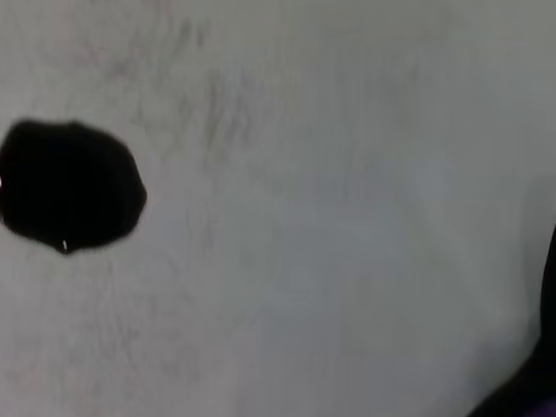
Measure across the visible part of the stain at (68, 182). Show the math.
Real size ~ 3.7 cm
Opposite edges: (42, 244), (92, 127)
Apparent size = sqrt((92 - 42)**2 + (244 - 127)**2) = 127 px
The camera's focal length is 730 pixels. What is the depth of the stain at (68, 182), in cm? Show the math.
Distance = focal length * real size / apparent size = 730 * 3.7 / 127 = 21.3 cm
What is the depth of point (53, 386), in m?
0.196
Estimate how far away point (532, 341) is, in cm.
22.1
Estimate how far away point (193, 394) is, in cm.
20.1
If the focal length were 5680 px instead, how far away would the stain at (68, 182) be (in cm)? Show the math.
Distance = focal length * real size / apparent size = 5680 * 3.7 / 127 = 165.5 cm
